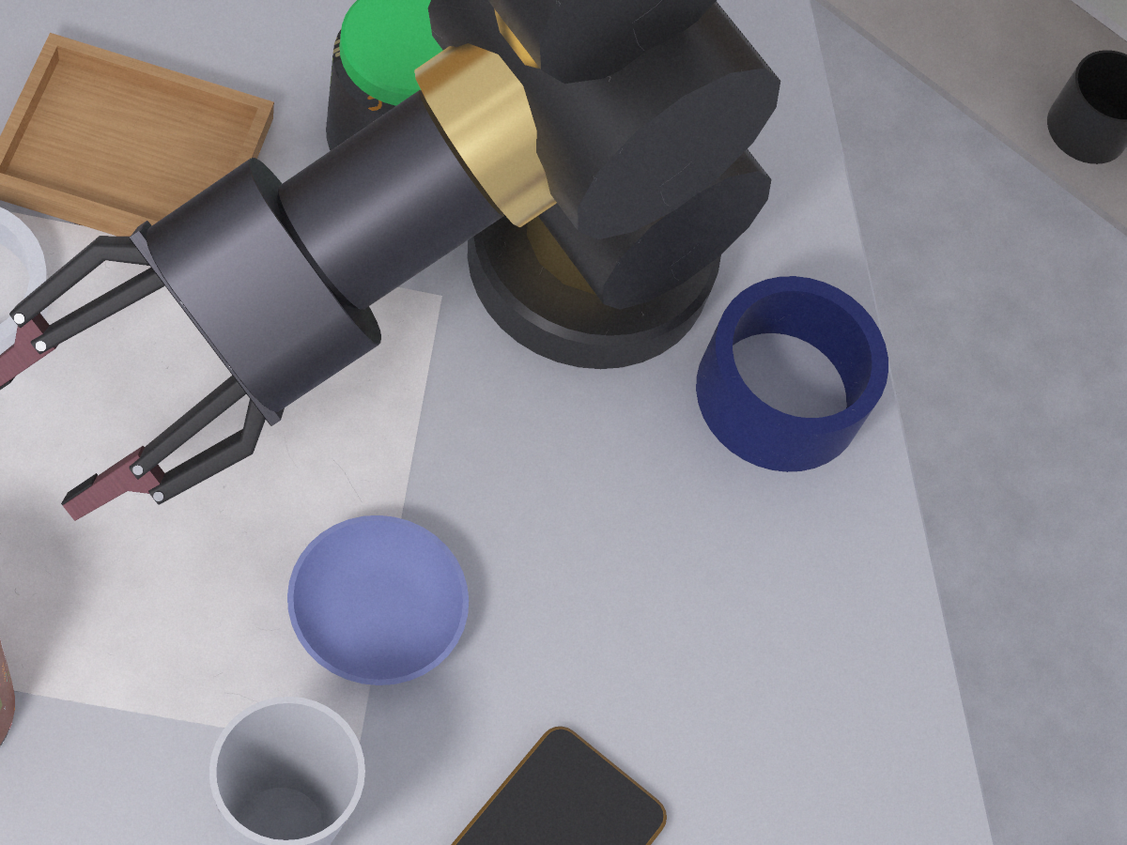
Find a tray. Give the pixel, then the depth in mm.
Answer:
[121, 137], 1108 mm

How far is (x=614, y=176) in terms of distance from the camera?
0.82 metres

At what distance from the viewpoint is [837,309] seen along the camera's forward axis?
3.559ft

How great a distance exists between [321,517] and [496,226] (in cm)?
18.5

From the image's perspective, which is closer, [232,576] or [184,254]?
[184,254]

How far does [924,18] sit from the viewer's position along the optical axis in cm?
220.2

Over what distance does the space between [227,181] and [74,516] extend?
0.17m

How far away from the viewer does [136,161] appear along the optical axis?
3.618 ft

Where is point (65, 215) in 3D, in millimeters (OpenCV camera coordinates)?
(-267, -111, 1079)

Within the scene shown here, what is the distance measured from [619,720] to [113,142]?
1.382 ft

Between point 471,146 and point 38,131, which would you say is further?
point 38,131

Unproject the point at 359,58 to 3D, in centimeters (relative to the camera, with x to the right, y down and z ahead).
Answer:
(-10.6, -18.9, 104.3)

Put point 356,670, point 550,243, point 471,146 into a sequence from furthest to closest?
point 550,243 > point 356,670 > point 471,146

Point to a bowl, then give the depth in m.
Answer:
(378, 600), 1.013 m

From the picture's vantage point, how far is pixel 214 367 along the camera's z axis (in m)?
1.06

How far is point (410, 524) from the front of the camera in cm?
101.4

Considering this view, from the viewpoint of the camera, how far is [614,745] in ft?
3.29

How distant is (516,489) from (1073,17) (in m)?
1.41

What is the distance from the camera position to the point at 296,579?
992mm
